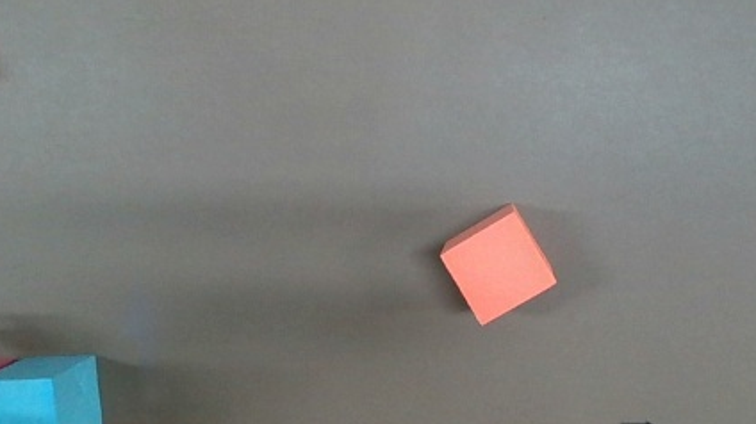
**Left or right: which direction should I push the blue block at (38, 405) to close its gap with the photo's centre line?**
right

**Someone told to hand over the left one of the orange block at (498, 266) and the blue block at (38, 405), as seen in this photo, gives the orange block at (498, 266). Was that wrong?**
yes

**Reading the image line by line, starting at the top like a page of text, which of the orange block at (498, 266) or the blue block at (38, 405) comes later?**
the blue block

**Where would you grab the orange block at (498, 266), its right or left side, to pull it out toward the nearest side edge of the image?**
right

